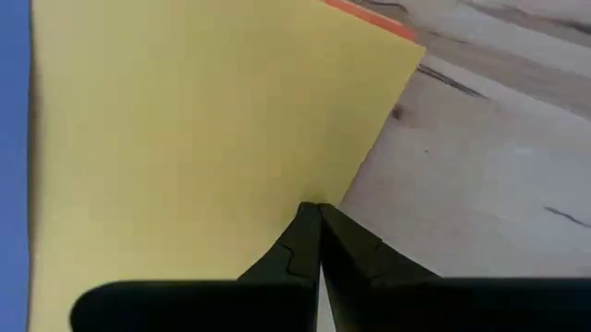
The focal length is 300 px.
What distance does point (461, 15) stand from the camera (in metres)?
0.10

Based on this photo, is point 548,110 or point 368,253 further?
point 548,110

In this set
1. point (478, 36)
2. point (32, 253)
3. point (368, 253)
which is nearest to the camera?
point (368, 253)

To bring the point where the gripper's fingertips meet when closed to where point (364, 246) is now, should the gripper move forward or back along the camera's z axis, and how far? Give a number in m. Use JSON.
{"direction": "back", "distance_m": 0.037}

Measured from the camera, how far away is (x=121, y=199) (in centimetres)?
11.9

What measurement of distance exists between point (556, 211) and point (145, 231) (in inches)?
6.23

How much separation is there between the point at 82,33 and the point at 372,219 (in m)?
0.12

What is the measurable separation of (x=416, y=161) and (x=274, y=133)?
51 millimetres

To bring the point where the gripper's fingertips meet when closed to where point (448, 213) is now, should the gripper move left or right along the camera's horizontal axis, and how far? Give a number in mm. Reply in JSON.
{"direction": "right", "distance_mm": 46}

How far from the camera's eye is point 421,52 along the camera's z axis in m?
0.10

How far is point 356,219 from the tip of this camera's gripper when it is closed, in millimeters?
13

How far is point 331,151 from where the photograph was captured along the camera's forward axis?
10.8 cm

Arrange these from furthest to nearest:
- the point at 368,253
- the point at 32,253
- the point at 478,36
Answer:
the point at 32,253 > the point at 478,36 > the point at 368,253

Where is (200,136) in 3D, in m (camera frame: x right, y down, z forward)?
(-0.035, -0.012, 0.111)

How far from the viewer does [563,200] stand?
0.11m

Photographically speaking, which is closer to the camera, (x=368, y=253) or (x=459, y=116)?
(x=368, y=253)

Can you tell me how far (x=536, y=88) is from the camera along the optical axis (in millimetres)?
100

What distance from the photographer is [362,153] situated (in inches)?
4.21

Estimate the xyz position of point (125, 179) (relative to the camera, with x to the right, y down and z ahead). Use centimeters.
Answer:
(-6.7, 0.4, 11.7)

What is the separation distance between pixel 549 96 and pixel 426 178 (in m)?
0.05

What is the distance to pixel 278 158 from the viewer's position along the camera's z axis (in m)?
0.11

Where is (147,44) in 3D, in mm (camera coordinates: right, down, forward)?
(-51, -43, 103)

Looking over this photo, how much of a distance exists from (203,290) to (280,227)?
8.3cm

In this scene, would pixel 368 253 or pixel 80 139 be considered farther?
pixel 80 139

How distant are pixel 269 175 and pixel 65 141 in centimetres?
8.0

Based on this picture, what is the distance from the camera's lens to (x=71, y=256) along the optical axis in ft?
0.42

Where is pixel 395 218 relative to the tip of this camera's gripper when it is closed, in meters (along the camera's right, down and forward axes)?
(0.026, 0.000, 0.003)
